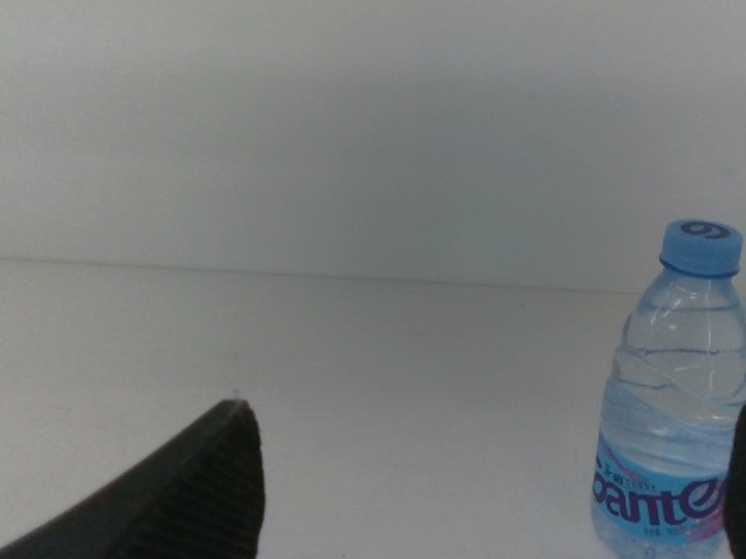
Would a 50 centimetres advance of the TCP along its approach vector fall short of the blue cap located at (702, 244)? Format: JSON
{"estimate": false}
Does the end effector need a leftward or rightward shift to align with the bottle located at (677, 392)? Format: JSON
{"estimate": "right"}
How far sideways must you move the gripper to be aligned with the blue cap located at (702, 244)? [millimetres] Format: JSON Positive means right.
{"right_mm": 92}
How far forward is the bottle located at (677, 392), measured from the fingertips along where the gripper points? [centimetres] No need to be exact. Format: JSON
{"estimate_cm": 19}
